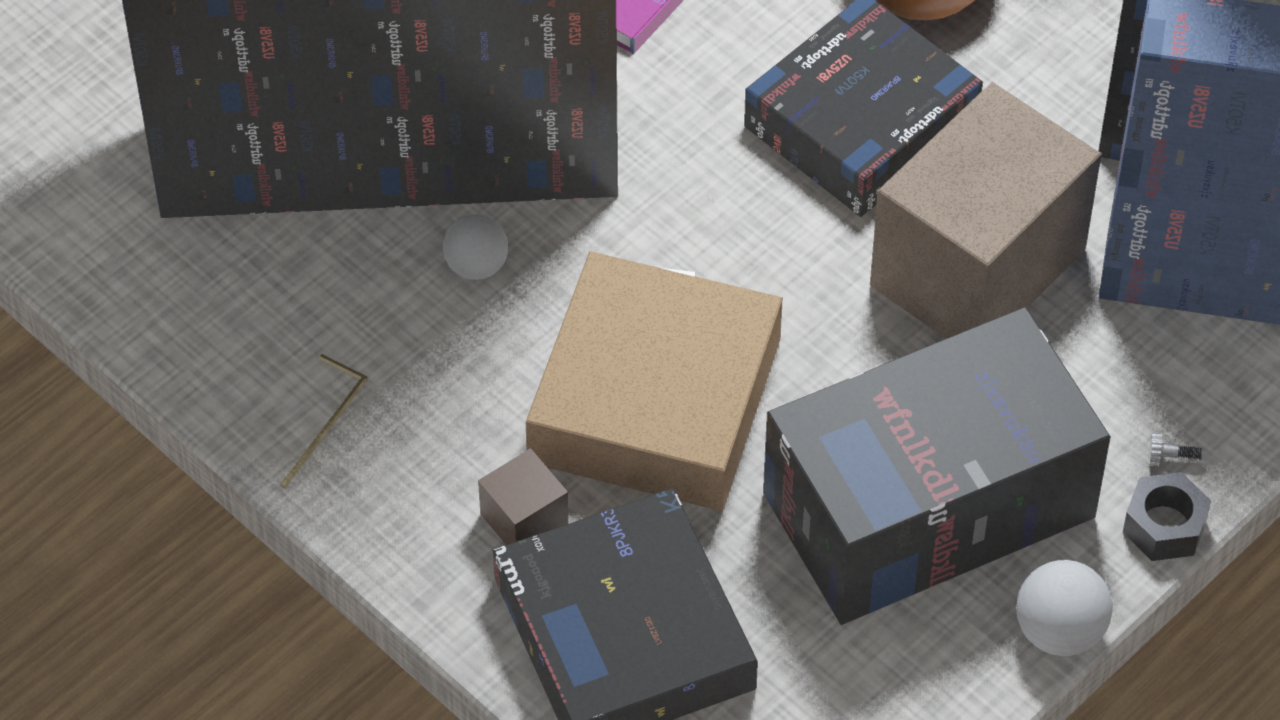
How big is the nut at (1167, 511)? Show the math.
Physical span ≈ 4.0 cm
Edge pixels: (1150, 559), (1182, 473)
Span in the image = √((1182 - 1150)² + (559 - 473)²) = 92 px
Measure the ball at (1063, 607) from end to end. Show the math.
Physical span ≈ 3.9 cm
Edge pixels: (1030, 641), (1097, 574)
Span in the image = √((1097 - 1030)² + (641 - 574)²) = 95 px
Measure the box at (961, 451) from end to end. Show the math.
Physical span ≈ 14.0 cm
Edge pixels: (783, 527), (1086, 399)
Span in the image = √((1086 - 783)² + (527 - 399)²) = 329 px
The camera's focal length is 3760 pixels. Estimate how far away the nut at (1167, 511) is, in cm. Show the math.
Distance from the camera = focal length × physical span / span in the image = 3760 × 4.0 / 92 = 163.5 cm
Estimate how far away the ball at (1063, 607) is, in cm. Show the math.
Distance from the camera = focal length × physical span / span in the image = 3760 × 3.9 / 95 = 154.4 cm
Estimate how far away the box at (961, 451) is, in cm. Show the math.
Distance from the camera = focal length × physical span / span in the image = 3760 × 14.0 / 329 = 160.0 cm
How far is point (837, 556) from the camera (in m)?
1.552
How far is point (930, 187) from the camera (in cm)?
162.6
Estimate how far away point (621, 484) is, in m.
1.624
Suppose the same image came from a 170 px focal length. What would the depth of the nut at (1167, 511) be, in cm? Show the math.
Distance from the camera = focal length × physical span / span in the image = 170 × 4.0 / 92 = 7.4 cm
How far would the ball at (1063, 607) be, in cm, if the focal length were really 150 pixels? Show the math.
Distance from the camera = focal length × physical span / span in the image = 150 × 3.9 / 95 = 6.2 cm
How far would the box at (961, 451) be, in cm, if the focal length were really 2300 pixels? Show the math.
Distance from the camera = focal length × physical span / span in the image = 2300 × 14.0 / 329 = 97.9 cm
